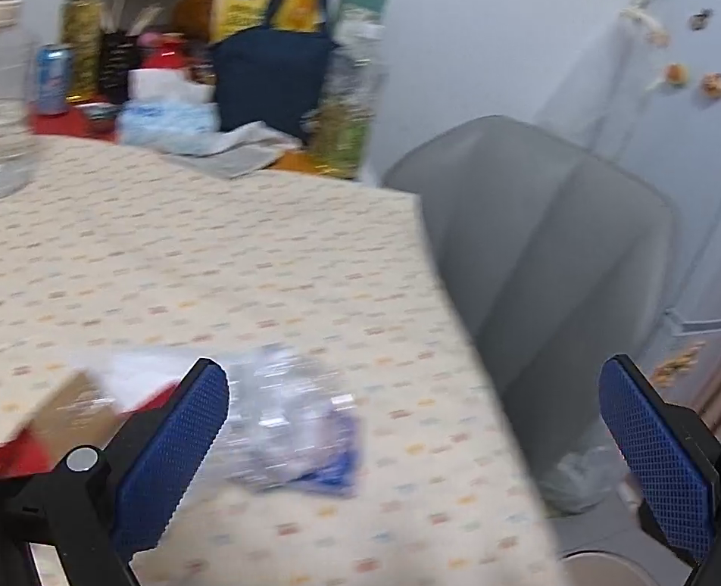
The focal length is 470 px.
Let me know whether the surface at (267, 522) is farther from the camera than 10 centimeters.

Yes

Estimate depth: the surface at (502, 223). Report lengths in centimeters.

About 68.1 centimeters

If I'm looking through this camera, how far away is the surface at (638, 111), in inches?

About 38.1 inches

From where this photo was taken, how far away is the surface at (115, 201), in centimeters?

About 45.4 centimeters

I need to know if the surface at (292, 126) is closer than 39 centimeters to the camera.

No

